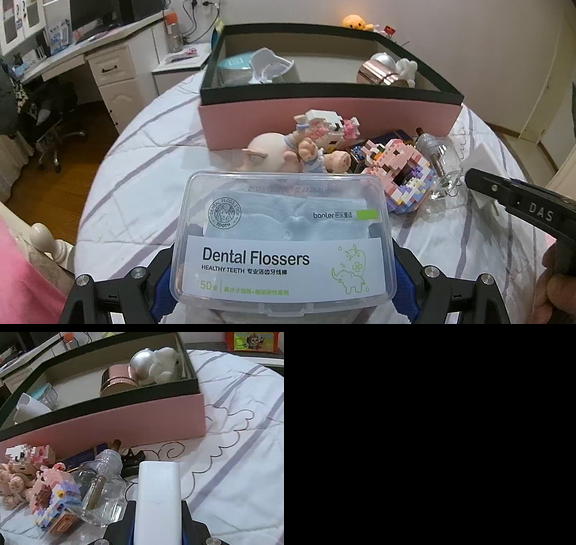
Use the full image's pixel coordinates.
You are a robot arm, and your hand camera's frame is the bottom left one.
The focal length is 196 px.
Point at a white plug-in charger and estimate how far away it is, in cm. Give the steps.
Pixel: (159, 491)
Edges: (134, 522), (181, 522)
Apparent span = 181 − 134 = 47 px
Real span ≈ 2.3 cm
Depth = focal length × real span / apparent span = 196 × 2.3 / 47 = 9.6 cm
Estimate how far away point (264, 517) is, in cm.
11.5
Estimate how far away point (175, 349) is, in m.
0.306
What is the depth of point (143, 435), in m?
0.177
